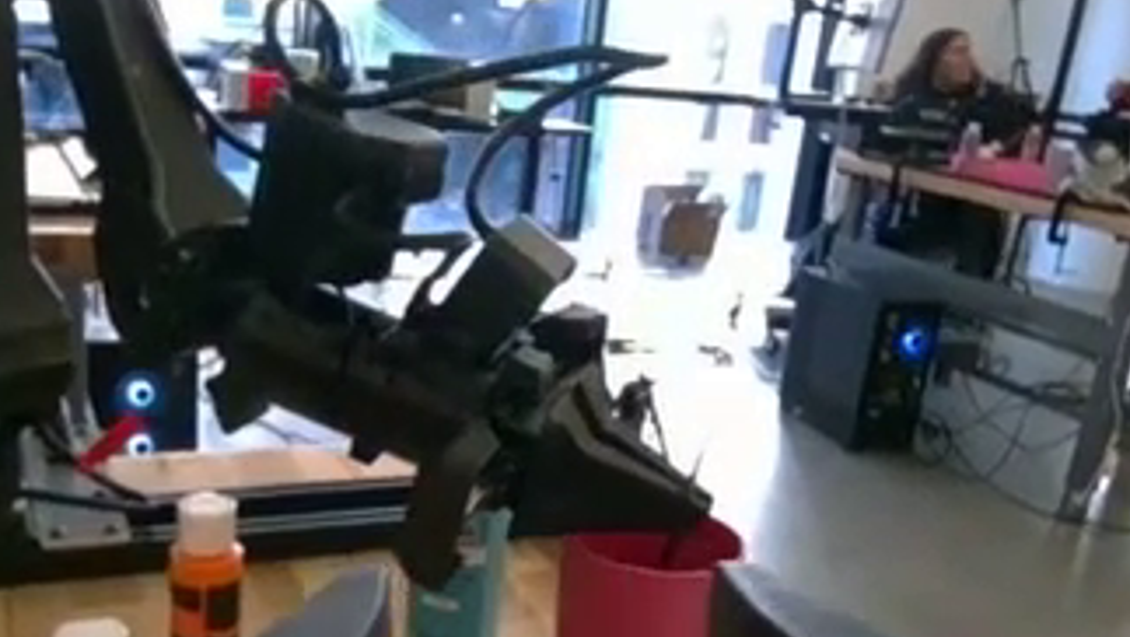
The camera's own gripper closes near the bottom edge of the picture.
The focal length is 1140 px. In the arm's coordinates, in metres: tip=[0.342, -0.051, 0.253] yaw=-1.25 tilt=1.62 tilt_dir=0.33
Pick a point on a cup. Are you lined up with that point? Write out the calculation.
Cup: pixel (631, 575)
Spot straight below the gripper: below the picture
Gap right in the picture ≈ 0.059 m
Gap up in the picture ≈ 0.307 m
Picture right, in the arm's axes = (cos(yaw), sin(yaw)) = (cos(-1.25), sin(-1.25)) = (0.315, -0.949)
Picture up, in the arm's axes = (-sin(yaw), cos(yaw)) = (0.949, 0.315)
Move = gap right × picture right + gap up × picture up = 0.059 × (0.315, -0.949) + 0.307 × (0.949, 0.315) = (0.310, 0.041) m
New position = tip + move = (0.342, -0.051) + (0.310, 0.041) = (0.652, -0.010) m
Distance to move = √(0.310² + 0.041²) = 0.313 m
Lined up (within 0.02 m)? 0.313 ≥ 0.02, so no
